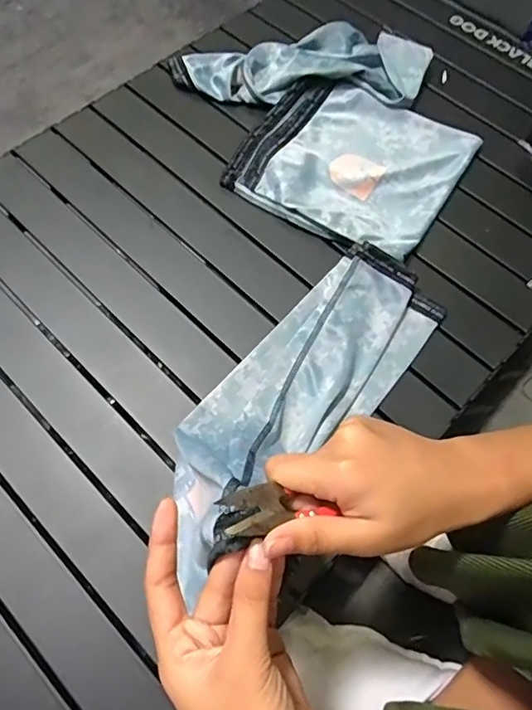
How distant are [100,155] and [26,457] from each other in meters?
0.376

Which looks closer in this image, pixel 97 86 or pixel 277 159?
pixel 277 159

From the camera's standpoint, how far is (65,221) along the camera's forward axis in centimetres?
58.2

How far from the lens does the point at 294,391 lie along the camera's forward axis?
1.626ft

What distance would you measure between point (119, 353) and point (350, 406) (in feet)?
0.775

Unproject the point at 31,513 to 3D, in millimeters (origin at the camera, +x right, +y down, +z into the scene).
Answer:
(-206, 139, 444)

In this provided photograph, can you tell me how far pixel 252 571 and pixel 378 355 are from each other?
30.6cm

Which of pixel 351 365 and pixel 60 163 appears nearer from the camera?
pixel 351 365

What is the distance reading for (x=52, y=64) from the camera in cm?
133.9

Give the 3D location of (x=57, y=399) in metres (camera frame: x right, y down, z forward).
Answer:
(-0.201, 0.043, 0.488)

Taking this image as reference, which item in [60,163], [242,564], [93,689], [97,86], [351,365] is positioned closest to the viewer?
[242,564]

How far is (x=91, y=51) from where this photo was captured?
4.432 feet

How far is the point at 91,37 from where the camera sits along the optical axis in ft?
4.471

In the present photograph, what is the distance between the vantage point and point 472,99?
0.683 m

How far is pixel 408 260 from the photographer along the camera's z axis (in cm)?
56.5

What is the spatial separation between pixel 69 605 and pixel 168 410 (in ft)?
0.596

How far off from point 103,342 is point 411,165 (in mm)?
422

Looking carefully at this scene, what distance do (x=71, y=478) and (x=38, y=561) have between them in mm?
72

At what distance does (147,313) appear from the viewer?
529 mm

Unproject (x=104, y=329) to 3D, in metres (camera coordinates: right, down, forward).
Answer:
(-0.167, -0.026, 0.524)

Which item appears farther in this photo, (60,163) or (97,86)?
(97,86)

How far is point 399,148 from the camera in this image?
2.106 ft

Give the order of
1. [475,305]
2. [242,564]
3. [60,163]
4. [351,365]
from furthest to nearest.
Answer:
[60,163] → [475,305] → [351,365] → [242,564]
